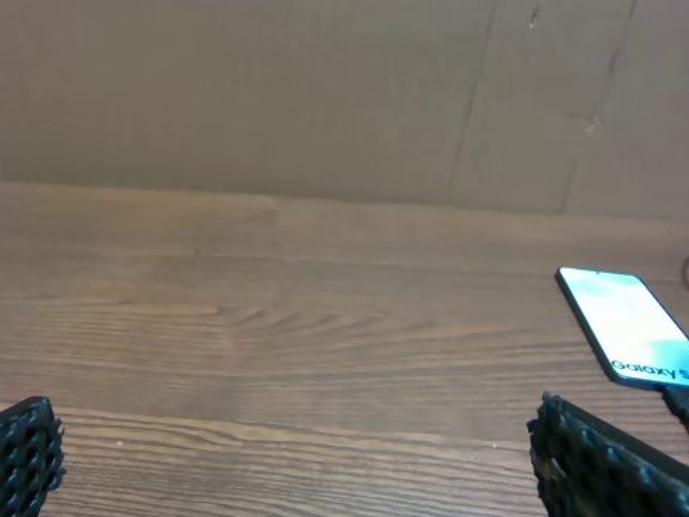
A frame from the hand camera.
Ignoring sideways offset, the phone is ahead of the fingertips along the gripper's axis by twenty-two centimetres.
The TCP must translate sideways to align with the phone, by twenty-eight centimetres right.
